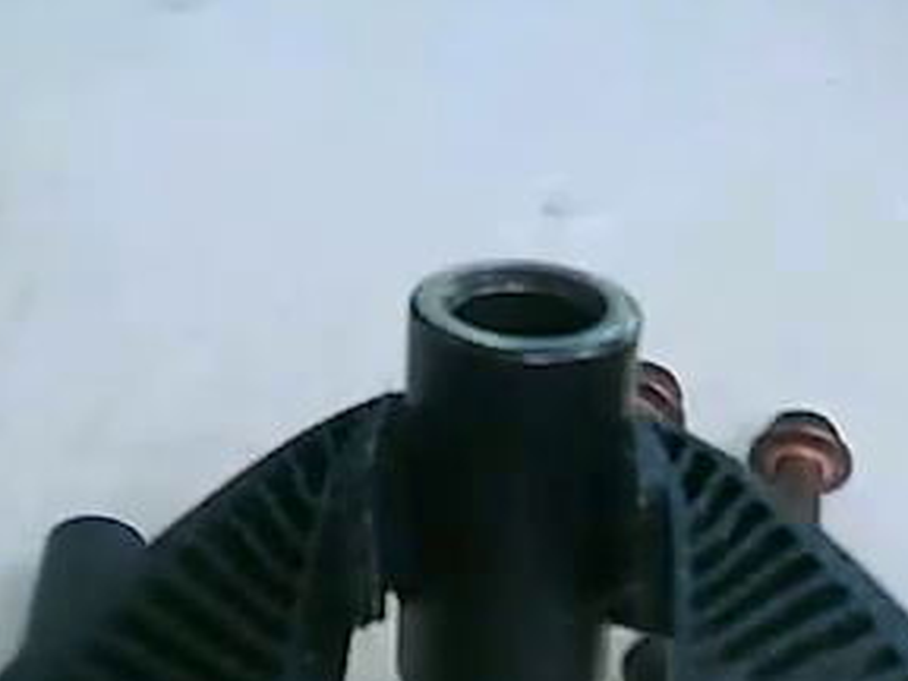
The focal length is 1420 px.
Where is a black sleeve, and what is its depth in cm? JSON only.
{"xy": [518, 565], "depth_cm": 12.2}
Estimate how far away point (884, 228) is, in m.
0.352
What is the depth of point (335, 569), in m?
0.112
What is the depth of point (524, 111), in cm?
37.2
